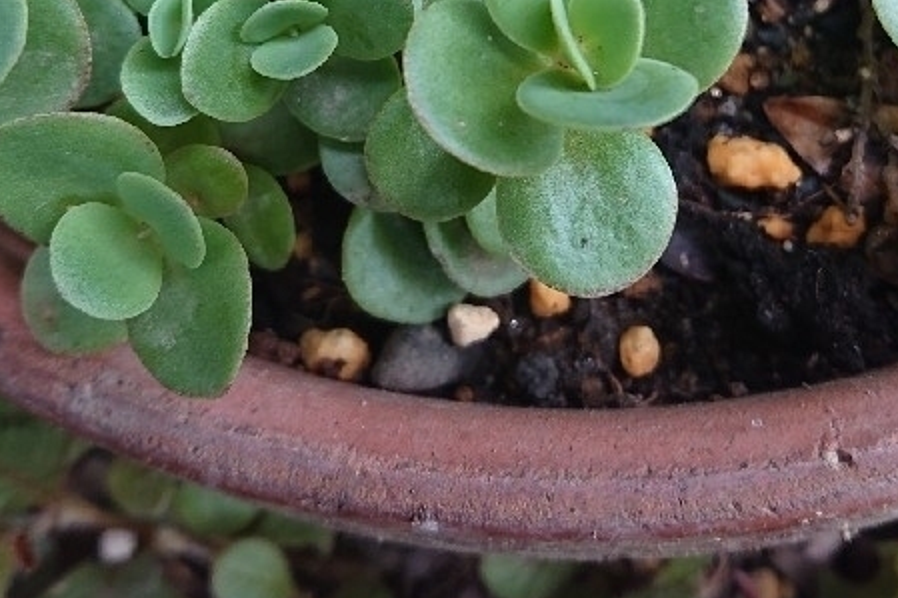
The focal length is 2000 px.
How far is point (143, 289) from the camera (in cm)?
25.6
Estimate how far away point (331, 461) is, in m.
0.274
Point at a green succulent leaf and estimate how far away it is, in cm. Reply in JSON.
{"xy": [59, 167], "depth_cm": 25.8}
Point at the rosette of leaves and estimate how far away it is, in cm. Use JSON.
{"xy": [557, 79], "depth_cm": 23.8}
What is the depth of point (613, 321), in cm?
30.2
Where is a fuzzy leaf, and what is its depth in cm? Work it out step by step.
Location: (591, 213)
Opposite edges: (513, 255), (669, 171)
Size in pixels = √((669 − 513)² + (255 − 171)²) = 177 px
True size ≈ 2.2 cm
Distance from the camera = focal length × true size / size in pixels = 2000 × 2.2 / 177 = 24.9 cm
